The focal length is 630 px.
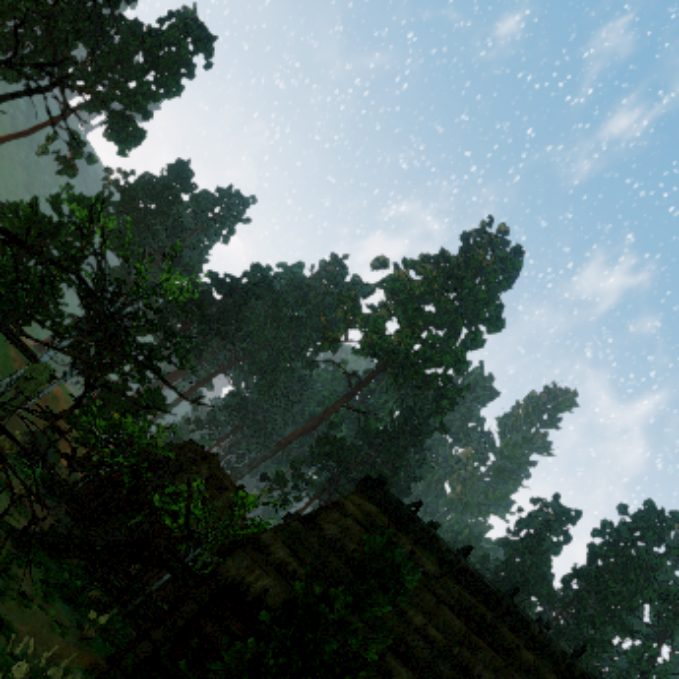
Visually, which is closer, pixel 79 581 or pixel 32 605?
pixel 32 605

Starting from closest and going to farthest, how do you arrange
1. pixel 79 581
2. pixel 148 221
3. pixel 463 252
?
pixel 79 581 → pixel 148 221 → pixel 463 252

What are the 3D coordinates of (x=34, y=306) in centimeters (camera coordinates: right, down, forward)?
(-1742, -157, 3952)

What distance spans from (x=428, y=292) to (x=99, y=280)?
41991 millimetres

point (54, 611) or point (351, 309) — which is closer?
point (54, 611)

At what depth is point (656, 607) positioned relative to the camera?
214ft

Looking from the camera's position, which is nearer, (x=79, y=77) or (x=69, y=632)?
(x=69, y=632)

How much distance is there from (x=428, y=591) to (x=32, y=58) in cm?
5753

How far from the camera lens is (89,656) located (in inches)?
507

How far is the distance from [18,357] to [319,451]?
2925cm

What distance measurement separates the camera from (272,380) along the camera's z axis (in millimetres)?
77010

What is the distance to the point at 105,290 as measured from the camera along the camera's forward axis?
132 feet

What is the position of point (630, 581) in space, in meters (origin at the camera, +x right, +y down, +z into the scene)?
(32.87, 27.17, 64.54)

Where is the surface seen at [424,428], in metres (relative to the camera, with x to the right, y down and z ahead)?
(10.31, 10.73, 73.22)

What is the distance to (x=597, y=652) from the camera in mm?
64784

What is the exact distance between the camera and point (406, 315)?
2870 inches

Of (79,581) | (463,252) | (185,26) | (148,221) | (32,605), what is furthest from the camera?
(463,252)

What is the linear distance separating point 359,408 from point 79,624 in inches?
2517

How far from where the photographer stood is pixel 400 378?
227ft

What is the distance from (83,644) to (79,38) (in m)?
57.4

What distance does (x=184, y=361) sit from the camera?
41.9 metres

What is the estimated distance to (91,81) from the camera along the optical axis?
199 ft

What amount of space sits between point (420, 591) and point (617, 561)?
6378 cm
